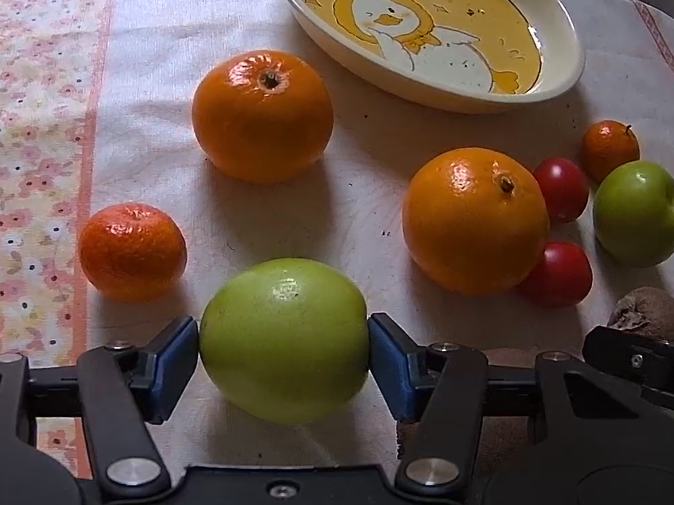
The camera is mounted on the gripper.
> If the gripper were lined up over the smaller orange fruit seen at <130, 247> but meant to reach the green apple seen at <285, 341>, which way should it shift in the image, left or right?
right
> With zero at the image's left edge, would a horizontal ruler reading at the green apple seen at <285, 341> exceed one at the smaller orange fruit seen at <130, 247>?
yes
